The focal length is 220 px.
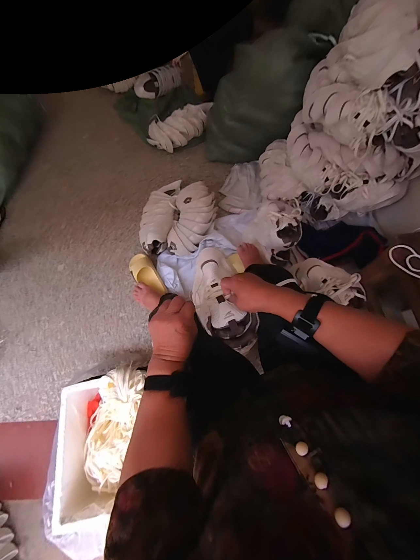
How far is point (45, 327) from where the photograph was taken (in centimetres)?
92.9

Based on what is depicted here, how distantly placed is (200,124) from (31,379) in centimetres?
148.6

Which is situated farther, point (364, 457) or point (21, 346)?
point (21, 346)

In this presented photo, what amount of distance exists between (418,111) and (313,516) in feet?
2.883

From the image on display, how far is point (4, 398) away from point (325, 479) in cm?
113.8

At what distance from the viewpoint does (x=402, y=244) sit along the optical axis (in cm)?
49.7

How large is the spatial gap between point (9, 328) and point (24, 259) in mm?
335

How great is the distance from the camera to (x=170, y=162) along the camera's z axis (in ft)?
4.245

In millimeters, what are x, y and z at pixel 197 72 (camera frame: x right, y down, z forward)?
(-75, -1238, 1293)

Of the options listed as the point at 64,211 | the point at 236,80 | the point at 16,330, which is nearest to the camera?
the point at 236,80

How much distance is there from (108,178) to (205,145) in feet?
1.977

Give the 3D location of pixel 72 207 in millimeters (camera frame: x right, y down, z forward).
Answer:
(-747, -392, 1174)

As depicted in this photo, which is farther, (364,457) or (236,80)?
(236,80)

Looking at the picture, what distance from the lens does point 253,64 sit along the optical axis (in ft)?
2.489

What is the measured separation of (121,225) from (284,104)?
88.2 cm

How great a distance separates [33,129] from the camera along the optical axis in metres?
1.286

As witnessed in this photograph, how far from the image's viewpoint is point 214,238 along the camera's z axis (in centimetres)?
96.1

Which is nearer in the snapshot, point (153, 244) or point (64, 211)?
point (153, 244)

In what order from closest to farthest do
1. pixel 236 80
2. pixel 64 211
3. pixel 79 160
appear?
1. pixel 236 80
2. pixel 64 211
3. pixel 79 160

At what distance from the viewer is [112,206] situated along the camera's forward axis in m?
1.168

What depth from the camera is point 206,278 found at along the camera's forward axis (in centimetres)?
48.5

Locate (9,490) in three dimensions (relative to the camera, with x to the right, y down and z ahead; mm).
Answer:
(-671, 707, 726)

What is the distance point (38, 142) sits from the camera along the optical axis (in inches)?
50.86
